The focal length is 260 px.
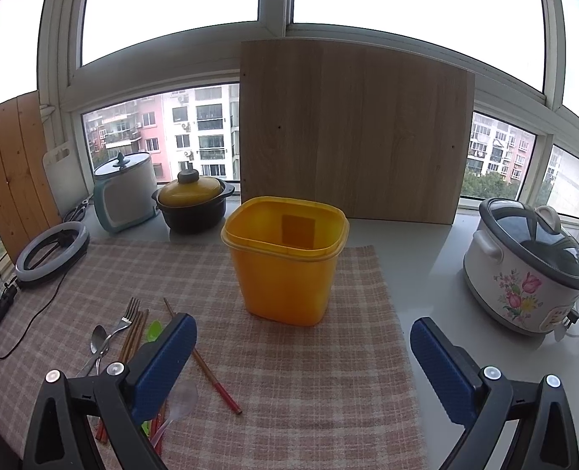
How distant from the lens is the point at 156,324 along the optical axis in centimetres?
33.0

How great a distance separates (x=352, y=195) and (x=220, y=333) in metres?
0.42

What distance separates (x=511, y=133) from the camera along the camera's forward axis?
1.821ft

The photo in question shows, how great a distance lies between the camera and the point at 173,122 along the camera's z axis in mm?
638

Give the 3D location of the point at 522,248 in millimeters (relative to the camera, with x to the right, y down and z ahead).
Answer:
(327, 17, 253)

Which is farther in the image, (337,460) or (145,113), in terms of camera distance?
(145,113)

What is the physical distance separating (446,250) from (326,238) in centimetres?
32.7

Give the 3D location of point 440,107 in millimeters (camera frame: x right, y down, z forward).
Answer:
(343, -298, 470)

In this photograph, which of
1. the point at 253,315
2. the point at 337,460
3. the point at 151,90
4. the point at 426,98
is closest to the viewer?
the point at 337,460

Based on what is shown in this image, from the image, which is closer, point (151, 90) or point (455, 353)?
point (455, 353)

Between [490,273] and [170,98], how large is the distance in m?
0.84

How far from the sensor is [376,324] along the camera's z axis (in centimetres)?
34.7

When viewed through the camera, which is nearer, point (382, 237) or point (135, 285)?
point (135, 285)

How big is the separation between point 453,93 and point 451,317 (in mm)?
495

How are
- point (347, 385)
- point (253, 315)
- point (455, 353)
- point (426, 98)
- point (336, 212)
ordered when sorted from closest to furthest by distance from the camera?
point (455, 353), point (347, 385), point (336, 212), point (253, 315), point (426, 98)

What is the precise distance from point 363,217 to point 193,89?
56.5 centimetres

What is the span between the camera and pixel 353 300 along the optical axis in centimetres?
38.7

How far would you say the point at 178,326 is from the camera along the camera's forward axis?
0.301ft

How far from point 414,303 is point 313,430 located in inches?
10.19

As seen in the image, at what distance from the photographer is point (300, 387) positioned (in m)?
0.27

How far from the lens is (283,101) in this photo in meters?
0.50

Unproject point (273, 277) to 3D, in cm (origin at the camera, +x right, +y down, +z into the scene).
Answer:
(-1.8, 4.8, 29.3)

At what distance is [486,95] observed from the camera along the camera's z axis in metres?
0.45
